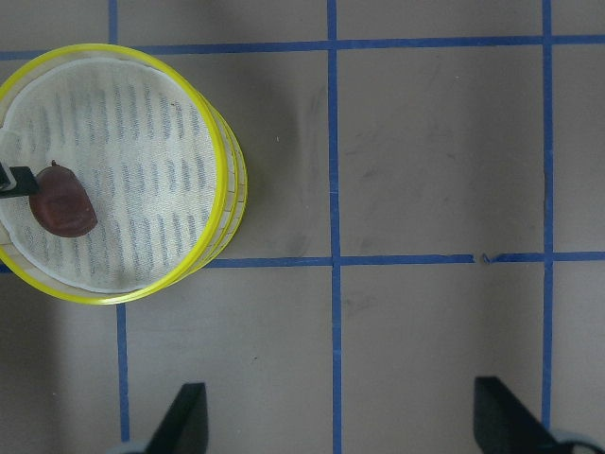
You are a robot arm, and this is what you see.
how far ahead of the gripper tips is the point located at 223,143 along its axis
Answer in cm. Still 22.1 cm.
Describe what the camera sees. A round white container with yellow rims sits at the left on a grey surface marked with a grid of blue lines. A dark reddish-brown item lies on the white ribbed cloth-like sheet inside it, with a dark object reaching in from the left edge. Two dark gripper fingers show at the bottom of the view.
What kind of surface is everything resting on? A grey surface with blue grid lines
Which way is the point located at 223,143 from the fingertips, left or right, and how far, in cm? Estimate: 8.1 cm left.
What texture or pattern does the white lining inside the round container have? It has rows of short, raised or ribbed grey stripes.
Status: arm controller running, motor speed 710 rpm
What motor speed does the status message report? 710 rpm
